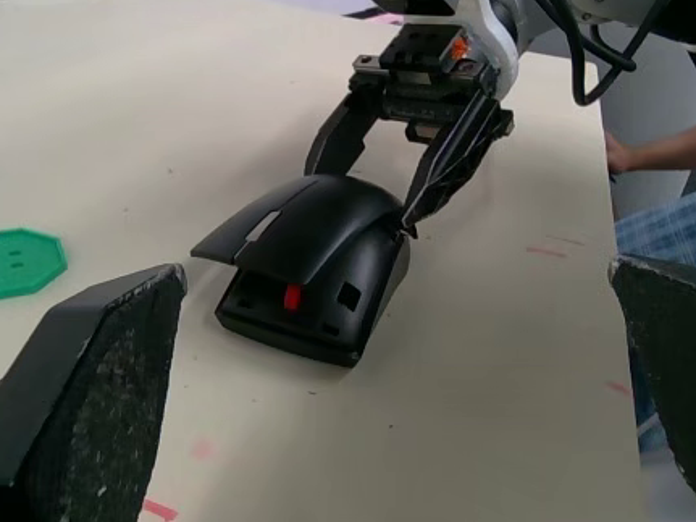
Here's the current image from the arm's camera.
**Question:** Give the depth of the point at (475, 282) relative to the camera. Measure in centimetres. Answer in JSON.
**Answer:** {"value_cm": 29.9}

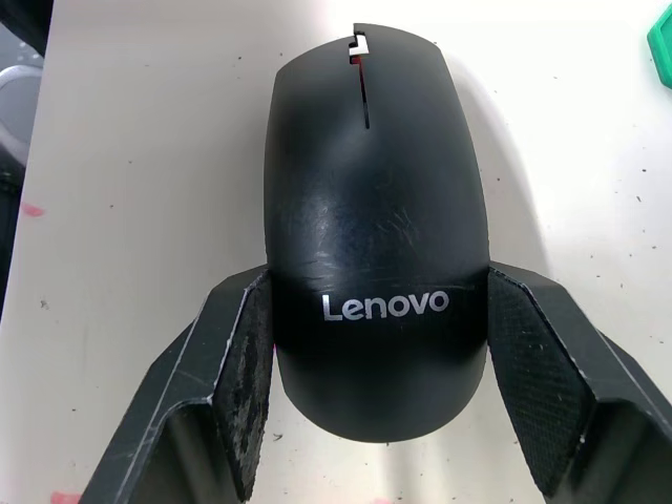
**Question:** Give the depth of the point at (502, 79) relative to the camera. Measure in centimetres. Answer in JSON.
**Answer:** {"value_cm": 14.3}

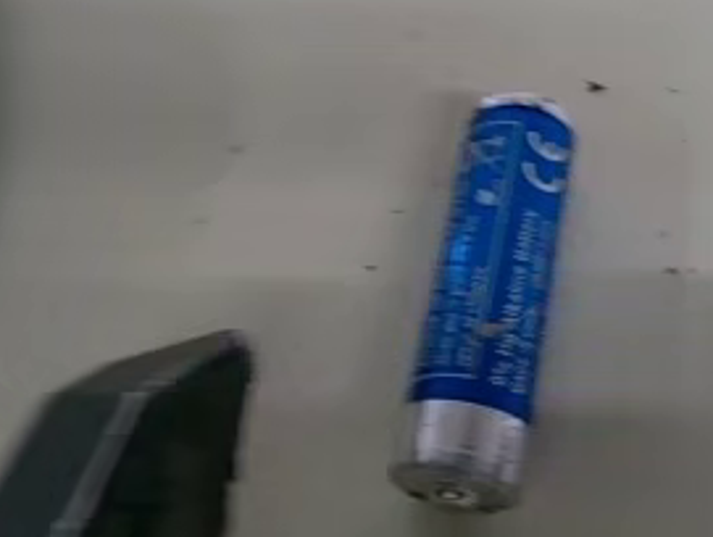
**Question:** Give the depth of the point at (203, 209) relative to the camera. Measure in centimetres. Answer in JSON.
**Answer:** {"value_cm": 13.4}

